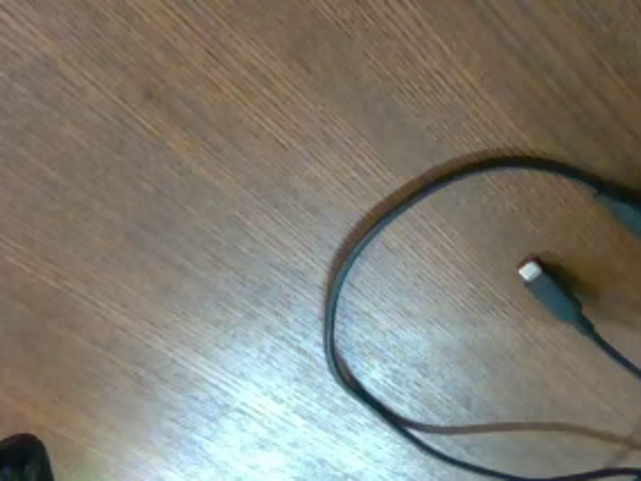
farther from camera (the point at <529, 477> vs the point at <513, 21>) ... the point at <529, 477>
the point at <281, 179> depth from viewpoint ... 26.8cm
distance from camera to the point at <132, 355> ... 30.9cm
depth reading for the point at <202, 195> ... 27.1cm
lens-to-point at <107, 272> distance ... 28.8cm
camera depth of the point at <188, 317> ... 30.0cm
